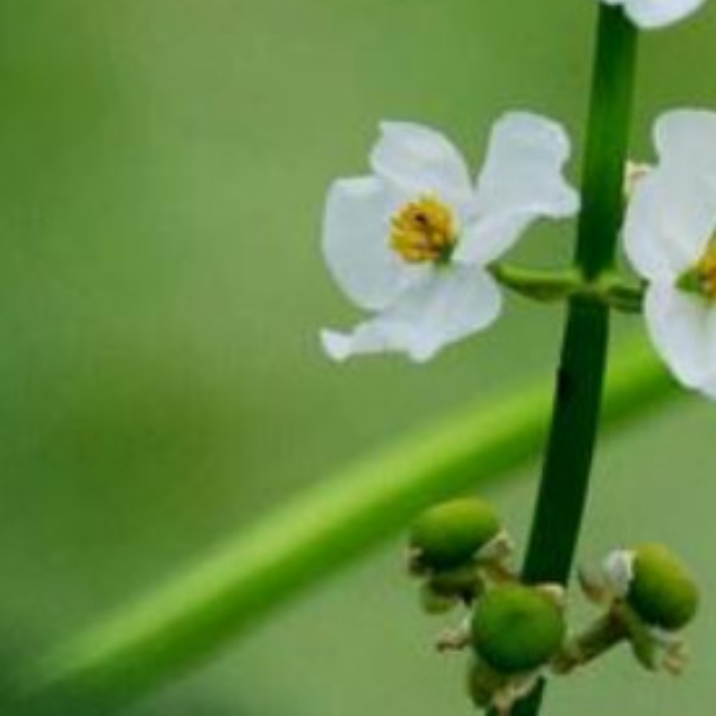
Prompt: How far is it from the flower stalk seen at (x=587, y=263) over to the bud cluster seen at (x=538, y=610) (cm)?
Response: 4 centimeters

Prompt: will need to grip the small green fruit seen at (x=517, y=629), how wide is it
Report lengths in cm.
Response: 1 centimeter

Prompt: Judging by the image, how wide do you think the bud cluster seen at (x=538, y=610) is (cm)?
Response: 3 centimeters

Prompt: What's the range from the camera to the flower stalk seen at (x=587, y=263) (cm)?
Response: 56 centimeters

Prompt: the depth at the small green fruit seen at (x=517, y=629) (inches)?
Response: 22 inches

